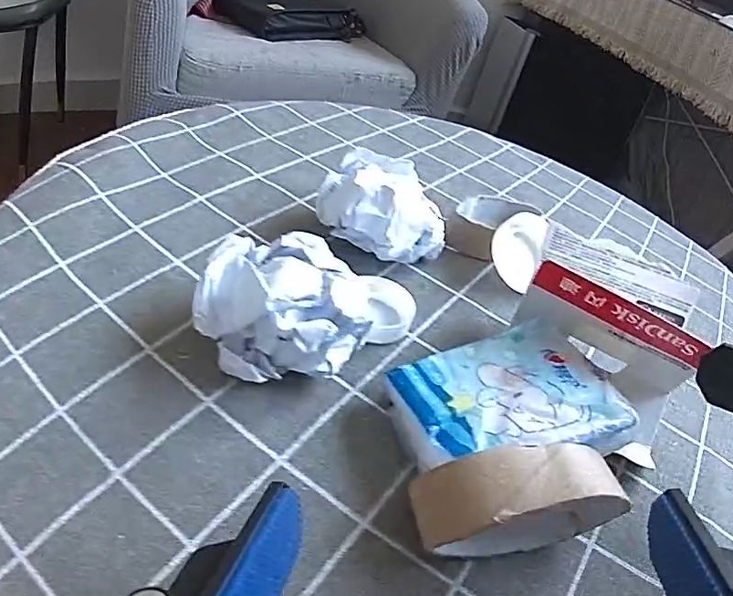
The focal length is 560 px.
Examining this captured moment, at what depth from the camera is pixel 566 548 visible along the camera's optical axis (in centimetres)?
16.0

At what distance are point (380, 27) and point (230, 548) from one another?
4.286 ft

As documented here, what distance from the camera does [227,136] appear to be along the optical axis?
0.327m

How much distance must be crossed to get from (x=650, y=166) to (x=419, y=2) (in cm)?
92.2

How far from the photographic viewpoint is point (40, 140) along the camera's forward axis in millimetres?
1317

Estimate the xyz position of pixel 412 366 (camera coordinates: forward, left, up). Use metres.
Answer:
(0.185, -0.015, -0.023)

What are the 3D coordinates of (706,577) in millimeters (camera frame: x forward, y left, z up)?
(71, -54, -46)

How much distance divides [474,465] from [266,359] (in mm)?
78

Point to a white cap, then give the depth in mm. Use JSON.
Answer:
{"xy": [518, 252], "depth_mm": 261}

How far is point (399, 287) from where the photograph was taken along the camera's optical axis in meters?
0.230

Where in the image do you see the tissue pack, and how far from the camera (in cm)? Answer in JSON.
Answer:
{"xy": [514, 402], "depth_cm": 17.0}

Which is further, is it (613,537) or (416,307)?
(416,307)

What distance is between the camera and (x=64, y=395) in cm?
16.7

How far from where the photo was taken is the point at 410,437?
0.559 feet

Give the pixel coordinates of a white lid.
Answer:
(386,307)

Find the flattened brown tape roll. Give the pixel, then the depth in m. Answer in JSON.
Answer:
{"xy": [514, 500], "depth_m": 0.138}

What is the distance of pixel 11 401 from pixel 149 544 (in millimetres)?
72

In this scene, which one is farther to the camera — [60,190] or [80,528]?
[60,190]

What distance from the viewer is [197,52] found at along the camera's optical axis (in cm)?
93.3

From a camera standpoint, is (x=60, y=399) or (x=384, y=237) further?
(x=384, y=237)

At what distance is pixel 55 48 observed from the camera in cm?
132.7
